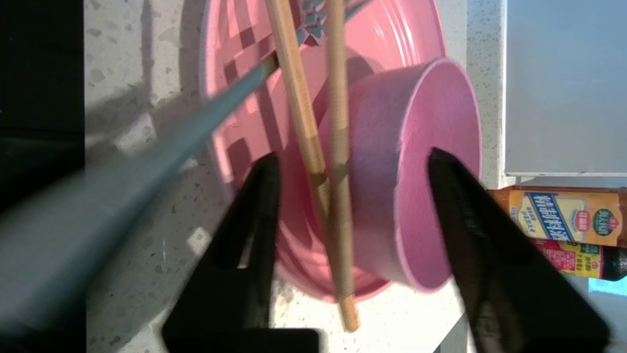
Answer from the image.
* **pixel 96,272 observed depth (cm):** 9.8
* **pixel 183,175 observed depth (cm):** 12.2
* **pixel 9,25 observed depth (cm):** 8.2
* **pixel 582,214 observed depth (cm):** 43.5
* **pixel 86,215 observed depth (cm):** 9.6
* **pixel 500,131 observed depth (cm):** 40.3
